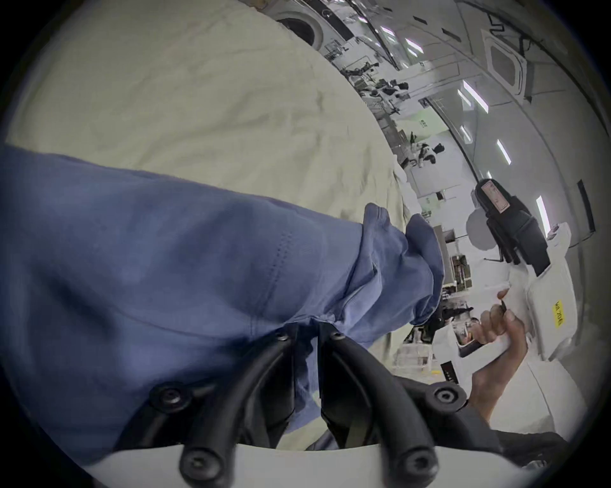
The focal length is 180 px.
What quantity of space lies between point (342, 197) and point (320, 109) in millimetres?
160

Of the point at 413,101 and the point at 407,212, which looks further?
the point at 413,101

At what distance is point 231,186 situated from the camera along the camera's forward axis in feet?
0.340

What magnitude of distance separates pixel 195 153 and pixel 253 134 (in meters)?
0.055

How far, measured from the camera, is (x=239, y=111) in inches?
4.45

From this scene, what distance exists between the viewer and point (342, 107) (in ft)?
1.113

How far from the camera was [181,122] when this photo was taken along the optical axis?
7.8 cm

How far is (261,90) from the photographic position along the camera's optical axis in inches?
5.42

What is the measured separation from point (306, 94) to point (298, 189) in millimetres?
193

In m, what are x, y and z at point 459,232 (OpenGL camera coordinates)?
(3.917, 0.308, -3.526)

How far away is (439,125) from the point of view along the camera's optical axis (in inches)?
127.83

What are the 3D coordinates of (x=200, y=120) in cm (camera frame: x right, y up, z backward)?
(-6.9, 8.1, -8.7)

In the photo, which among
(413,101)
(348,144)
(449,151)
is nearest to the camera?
(348,144)

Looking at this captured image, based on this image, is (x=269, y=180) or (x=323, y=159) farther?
(x=323, y=159)

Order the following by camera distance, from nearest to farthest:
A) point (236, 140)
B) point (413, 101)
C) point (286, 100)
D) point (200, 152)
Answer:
point (200, 152), point (236, 140), point (286, 100), point (413, 101)

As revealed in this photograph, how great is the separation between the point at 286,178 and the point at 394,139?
18.139ft

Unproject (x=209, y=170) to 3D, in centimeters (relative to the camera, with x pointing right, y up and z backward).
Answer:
(-5.7, 4.4, -9.2)

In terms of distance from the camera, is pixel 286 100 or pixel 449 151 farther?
pixel 449 151

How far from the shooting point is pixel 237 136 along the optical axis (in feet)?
0.361

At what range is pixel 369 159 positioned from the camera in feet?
1.171

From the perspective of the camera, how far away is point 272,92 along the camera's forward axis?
150mm

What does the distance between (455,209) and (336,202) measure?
5.196 metres

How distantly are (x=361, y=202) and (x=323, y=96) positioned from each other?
0.728 feet
